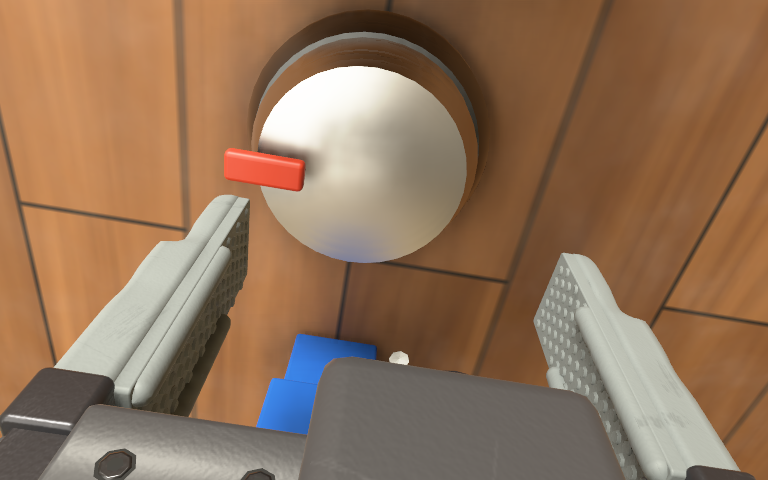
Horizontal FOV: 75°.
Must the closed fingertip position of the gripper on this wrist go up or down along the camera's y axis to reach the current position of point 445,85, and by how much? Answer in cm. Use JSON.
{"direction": "up", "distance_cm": 6.6}

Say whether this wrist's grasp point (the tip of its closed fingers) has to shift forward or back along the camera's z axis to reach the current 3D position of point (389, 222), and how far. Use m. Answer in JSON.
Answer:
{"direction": "forward", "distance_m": 0.050}

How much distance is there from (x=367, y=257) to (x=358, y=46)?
0.284 feet

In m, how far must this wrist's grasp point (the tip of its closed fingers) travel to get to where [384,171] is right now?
0.051

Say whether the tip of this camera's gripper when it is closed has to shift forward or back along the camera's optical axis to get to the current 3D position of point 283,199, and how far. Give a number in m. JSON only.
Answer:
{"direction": "forward", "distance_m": 0.049}

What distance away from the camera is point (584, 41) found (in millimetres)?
217

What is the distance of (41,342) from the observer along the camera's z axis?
32.0 cm

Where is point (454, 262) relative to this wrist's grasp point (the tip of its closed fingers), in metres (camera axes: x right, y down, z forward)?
(0.034, 0.005, 0.118)

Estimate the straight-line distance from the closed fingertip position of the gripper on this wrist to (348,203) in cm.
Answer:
5.4

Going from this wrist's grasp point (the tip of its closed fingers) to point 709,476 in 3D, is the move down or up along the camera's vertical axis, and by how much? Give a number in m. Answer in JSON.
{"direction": "down", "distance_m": 0.034}

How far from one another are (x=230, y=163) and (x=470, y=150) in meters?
0.093

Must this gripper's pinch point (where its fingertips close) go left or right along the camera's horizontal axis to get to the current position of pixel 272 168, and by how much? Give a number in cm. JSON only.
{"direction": "left", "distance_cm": 4.6}

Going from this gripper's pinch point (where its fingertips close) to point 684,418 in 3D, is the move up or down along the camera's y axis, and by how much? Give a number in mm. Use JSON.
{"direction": "down", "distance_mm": 28}

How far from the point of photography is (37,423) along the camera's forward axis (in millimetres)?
75

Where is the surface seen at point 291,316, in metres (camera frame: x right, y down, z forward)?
(-0.056, 0.046, 0.300)

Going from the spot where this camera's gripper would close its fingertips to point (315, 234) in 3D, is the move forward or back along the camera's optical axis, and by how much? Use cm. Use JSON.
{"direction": "forward", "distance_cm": 5.6}

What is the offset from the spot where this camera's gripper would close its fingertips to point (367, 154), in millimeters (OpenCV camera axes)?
(-11, -40, 34)

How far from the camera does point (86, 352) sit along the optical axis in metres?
0.089

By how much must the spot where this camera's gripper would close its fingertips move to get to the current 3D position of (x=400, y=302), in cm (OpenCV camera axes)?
(0.5, 2.9, 13.4)

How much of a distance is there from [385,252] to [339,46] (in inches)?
3.36
